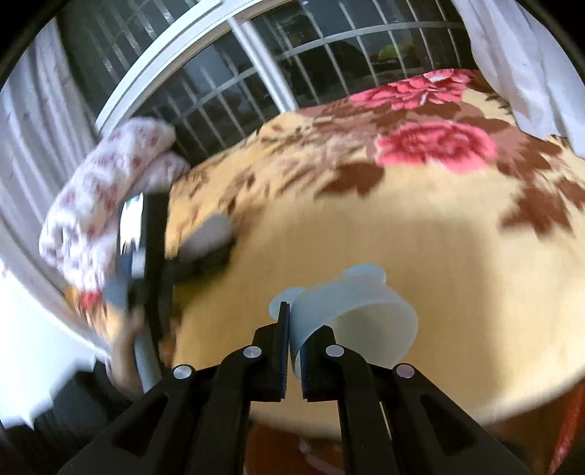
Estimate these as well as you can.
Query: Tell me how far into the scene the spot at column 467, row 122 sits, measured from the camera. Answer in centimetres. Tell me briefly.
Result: Approximately 26.1cm.
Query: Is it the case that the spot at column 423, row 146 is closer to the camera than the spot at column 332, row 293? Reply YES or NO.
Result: NO
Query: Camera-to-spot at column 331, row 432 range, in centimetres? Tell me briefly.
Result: Somewhere near 11.4cm.
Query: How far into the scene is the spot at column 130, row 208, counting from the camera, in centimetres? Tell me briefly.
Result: Roughly 18.4cm.
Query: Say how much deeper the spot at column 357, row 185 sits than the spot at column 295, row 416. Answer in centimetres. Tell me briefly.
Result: It's 15.7cm farther away.
